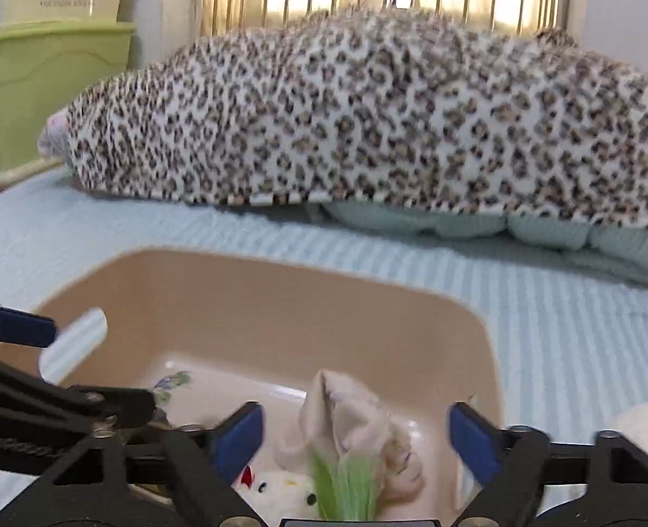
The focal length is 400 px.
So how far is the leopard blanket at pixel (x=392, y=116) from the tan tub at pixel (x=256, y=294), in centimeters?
approximately 36.1 centimeters

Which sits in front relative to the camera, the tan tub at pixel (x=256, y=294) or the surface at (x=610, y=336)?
the tan tub at pixel (x=256, y=294)

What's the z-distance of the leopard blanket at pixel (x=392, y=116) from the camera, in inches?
approximately 21.5 inches

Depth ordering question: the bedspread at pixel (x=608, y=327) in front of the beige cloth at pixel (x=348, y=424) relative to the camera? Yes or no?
no

